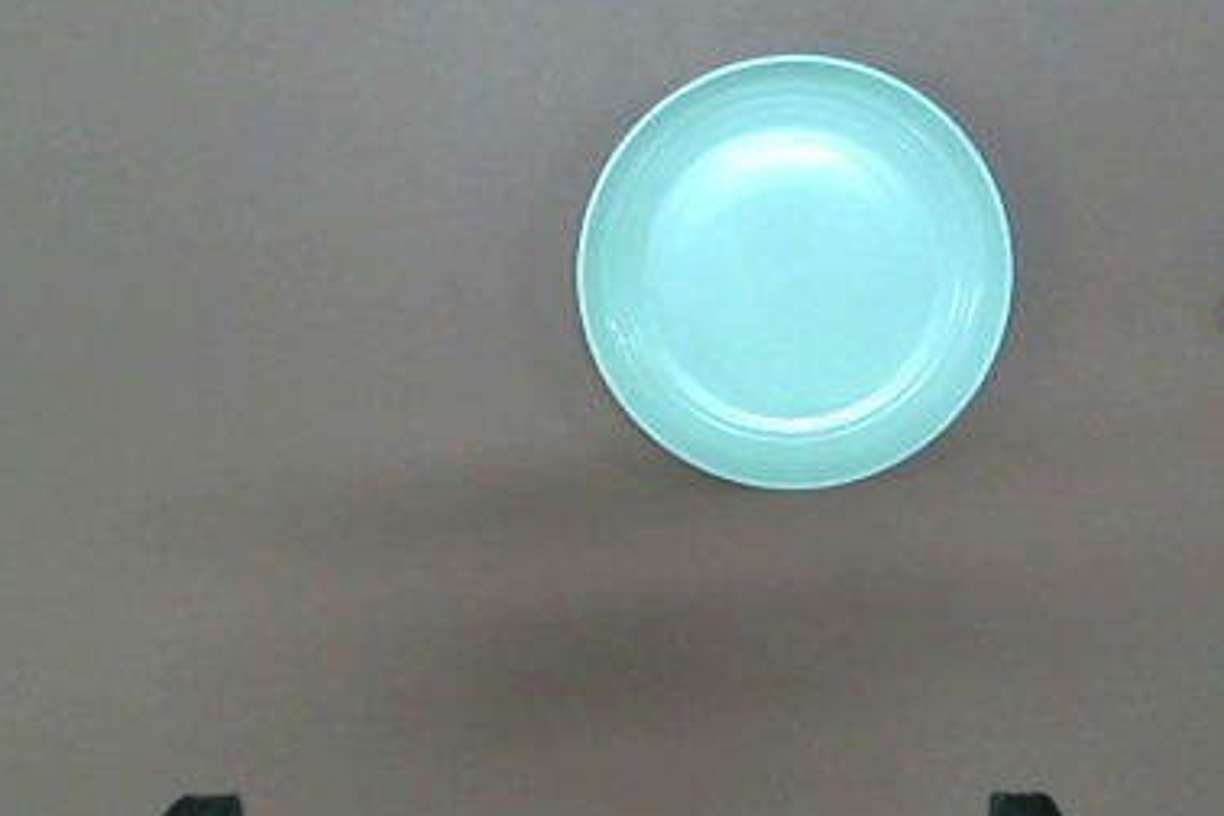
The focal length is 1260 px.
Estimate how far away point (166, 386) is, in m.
0.59
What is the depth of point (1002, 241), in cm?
56.7
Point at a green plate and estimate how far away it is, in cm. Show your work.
Location: (794, 273)
Edges: (578, 273), (1011, 273)
Apparent span = 1011 - 578 = 433 px
Real span ≈ 19.7 cm
Distance from the camera = focal length × real span / apparent span = 1260 × 19.7 / 433 = 57.3 cm
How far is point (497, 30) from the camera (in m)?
0.58
